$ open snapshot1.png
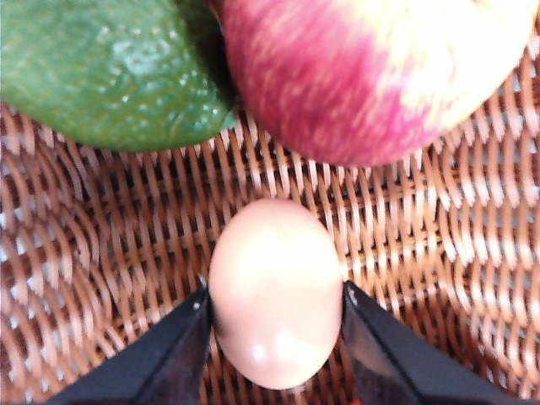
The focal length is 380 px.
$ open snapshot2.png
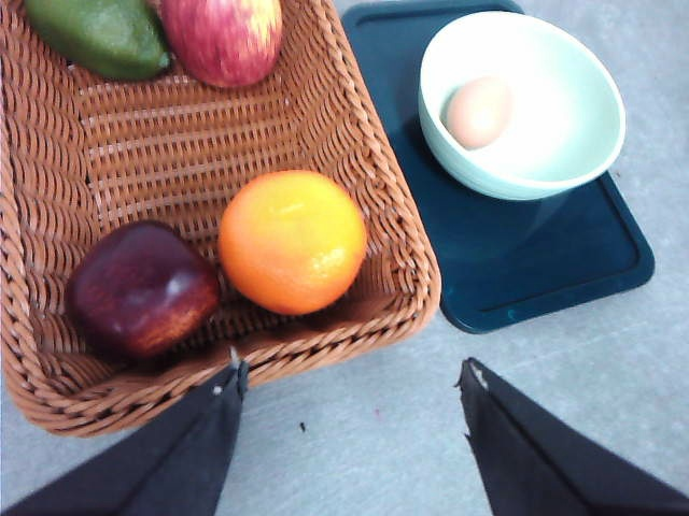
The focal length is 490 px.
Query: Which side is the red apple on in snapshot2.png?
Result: left
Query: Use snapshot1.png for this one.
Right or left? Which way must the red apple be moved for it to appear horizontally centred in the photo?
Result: left
